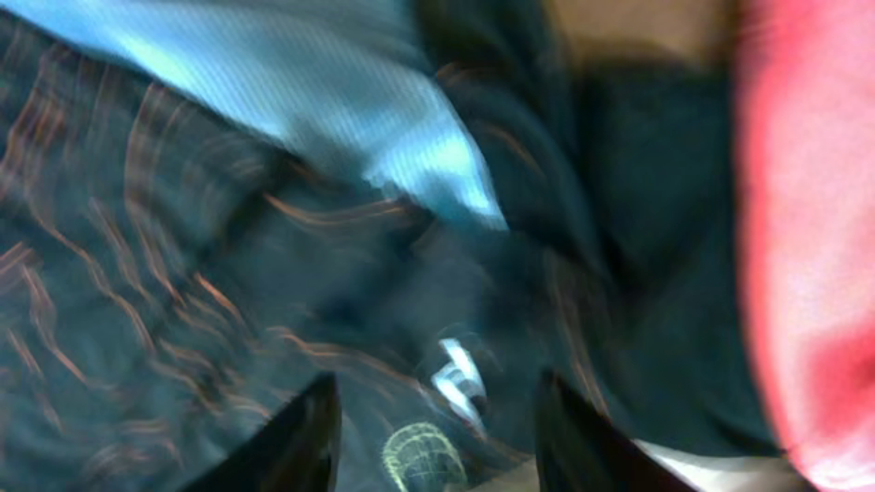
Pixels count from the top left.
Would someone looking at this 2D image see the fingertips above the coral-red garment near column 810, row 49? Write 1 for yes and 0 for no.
0
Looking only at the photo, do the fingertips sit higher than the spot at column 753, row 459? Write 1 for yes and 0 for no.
1
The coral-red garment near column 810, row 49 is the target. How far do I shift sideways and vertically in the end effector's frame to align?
right: 106mm, up: 69mm
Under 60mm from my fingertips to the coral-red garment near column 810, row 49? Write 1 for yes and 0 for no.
0
